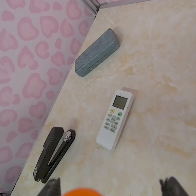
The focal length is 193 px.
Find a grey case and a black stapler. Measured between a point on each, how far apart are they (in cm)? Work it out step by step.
Grey case: pixel (96, 52), depth ≈ 57.6 cm
Black stapler: pixel (54, 153), depth ≈ 51.4 cm
Gap in the image plane ≈ 28.0 cm
Depth gap = 57.6 - 51.4 = 6.2 cm
Total distance = sqrt(gap in the image plane^2 + depth gap^2) = sqrt(28.0^2 + 6.2^2) = 28.7 cm
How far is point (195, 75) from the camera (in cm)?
38.4
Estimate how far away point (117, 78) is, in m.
0.520
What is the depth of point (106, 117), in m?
0.465
